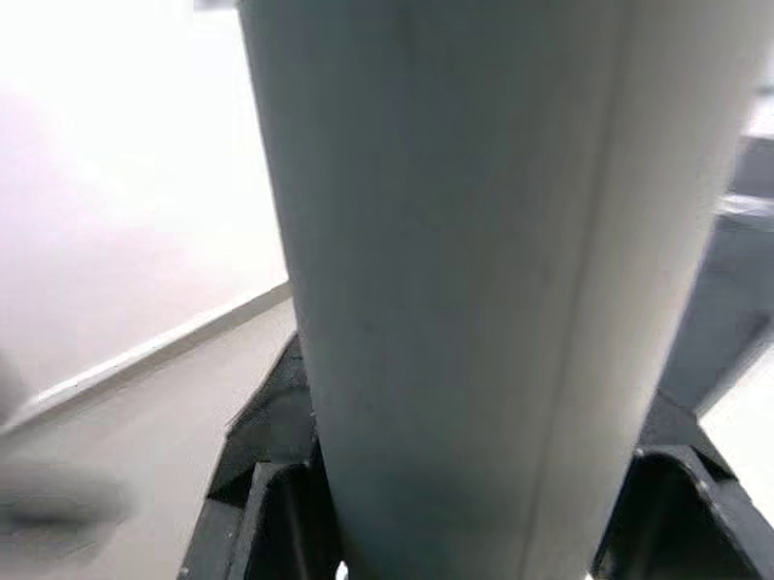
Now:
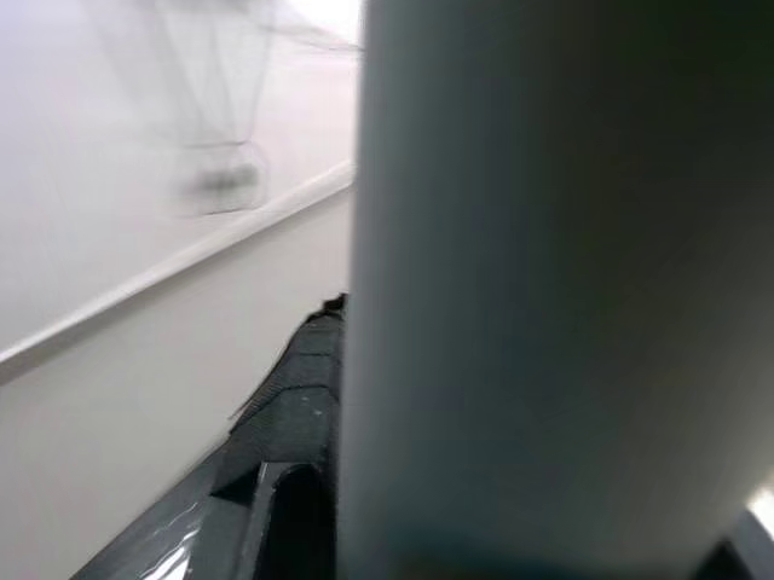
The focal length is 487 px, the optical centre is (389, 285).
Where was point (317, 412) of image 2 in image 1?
moved
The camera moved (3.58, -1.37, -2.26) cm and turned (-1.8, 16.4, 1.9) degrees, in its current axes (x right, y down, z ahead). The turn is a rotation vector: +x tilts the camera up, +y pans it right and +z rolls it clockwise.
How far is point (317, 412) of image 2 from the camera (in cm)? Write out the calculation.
Match in image 1: it moved, so can't triangulate
Estimated depth ≈ 6.7 cm
